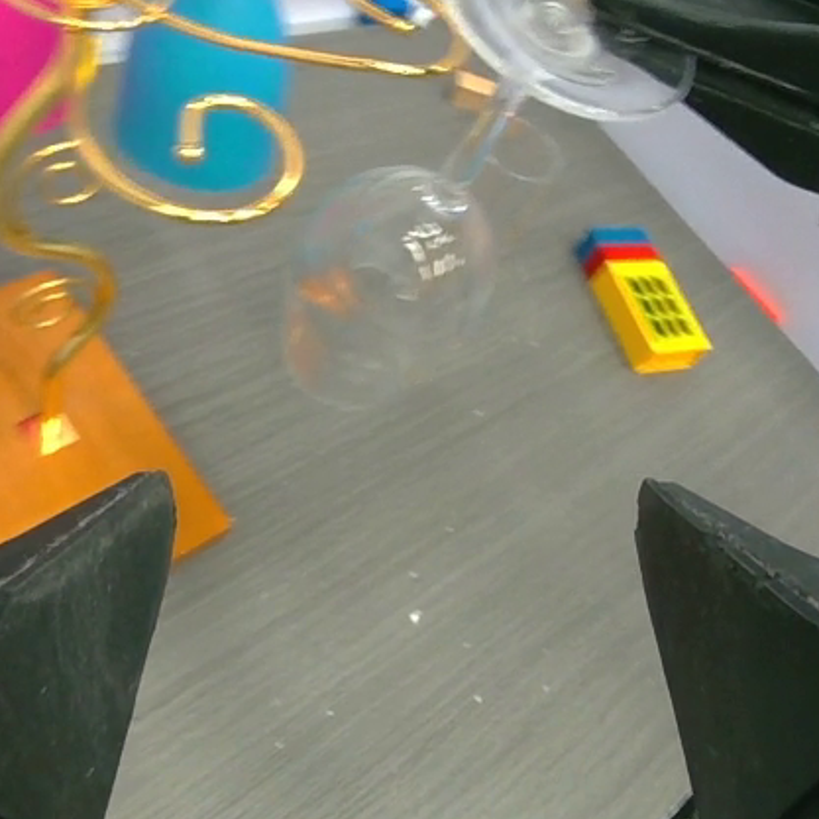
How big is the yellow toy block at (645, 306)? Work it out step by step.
Physical span ≈ 10.8 cm
Endpoints: (622, 262), (679, 370)
Span in pixels = sqrt((679 - 622)^2 + (370 - 262)^2) = 122 px
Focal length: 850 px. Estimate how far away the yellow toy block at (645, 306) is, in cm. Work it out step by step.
Distance = focal length * physical span / span in pixels = 850 * 10.8 / 122 = 75.2 cm
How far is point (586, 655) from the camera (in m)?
0.571
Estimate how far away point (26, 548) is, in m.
0.104
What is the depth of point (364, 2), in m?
0.839
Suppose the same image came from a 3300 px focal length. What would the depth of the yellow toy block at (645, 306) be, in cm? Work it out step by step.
Distance = focal length * physical span / span in pixels = 3300 * 10.8 / 122 = 292.1 cm
